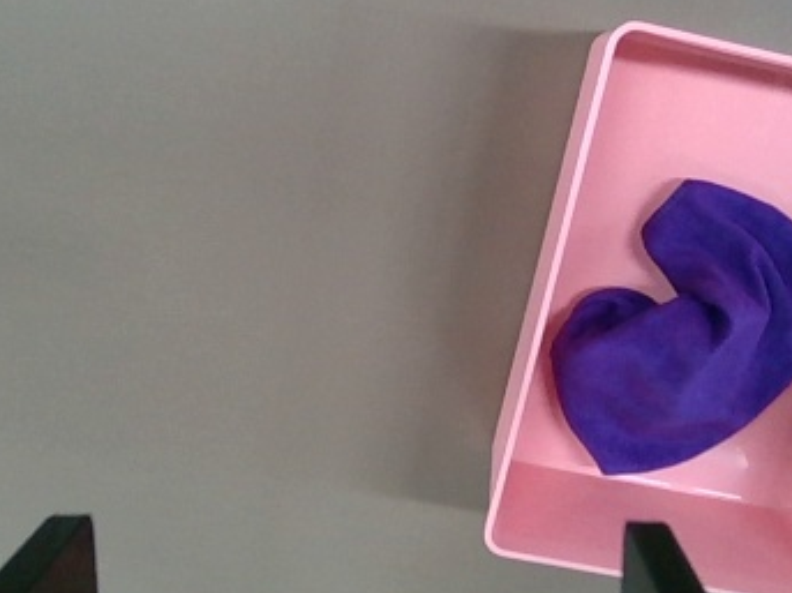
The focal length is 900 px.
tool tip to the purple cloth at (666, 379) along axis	39 cm
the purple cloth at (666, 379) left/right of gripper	right
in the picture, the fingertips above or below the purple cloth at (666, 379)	below
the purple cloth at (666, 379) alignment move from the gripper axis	right by 16 cm / down by 9 cm
